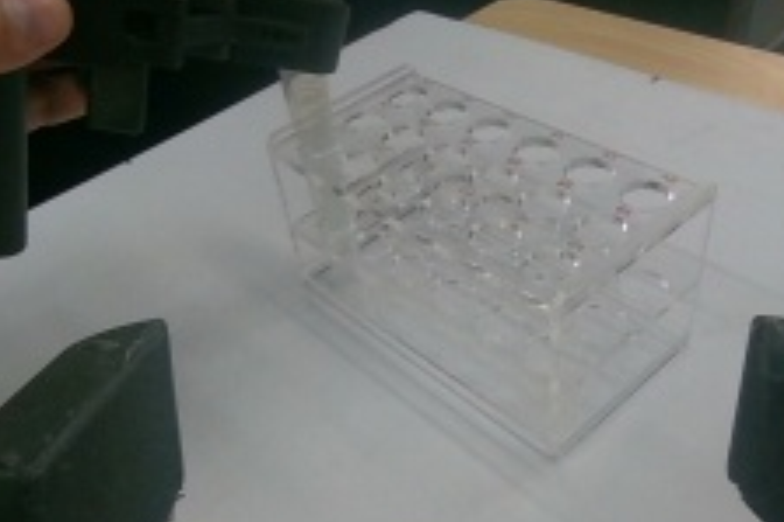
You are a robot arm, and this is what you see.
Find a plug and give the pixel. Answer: no plug in this image
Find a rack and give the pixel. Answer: x=502, y=268
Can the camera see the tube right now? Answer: yes
